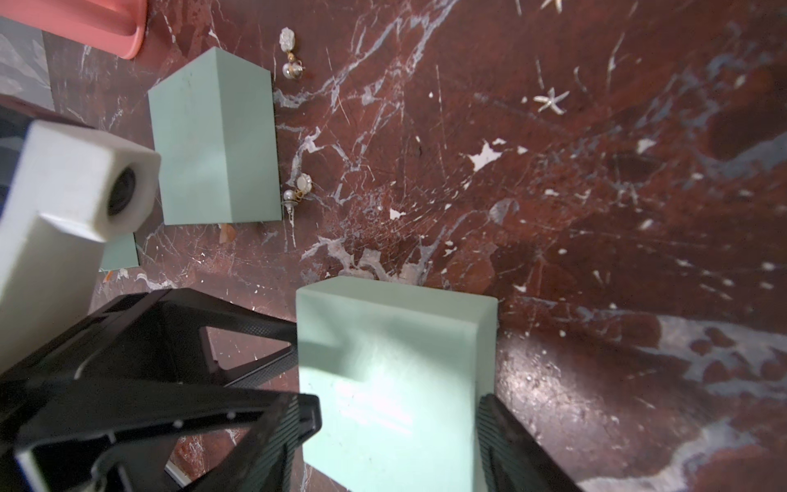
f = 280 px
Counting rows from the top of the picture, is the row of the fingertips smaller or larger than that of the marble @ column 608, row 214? larger
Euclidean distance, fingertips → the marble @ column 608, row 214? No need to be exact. approx. 10 centimetres
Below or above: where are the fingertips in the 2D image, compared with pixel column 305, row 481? above
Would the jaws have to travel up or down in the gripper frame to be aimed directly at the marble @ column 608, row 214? up
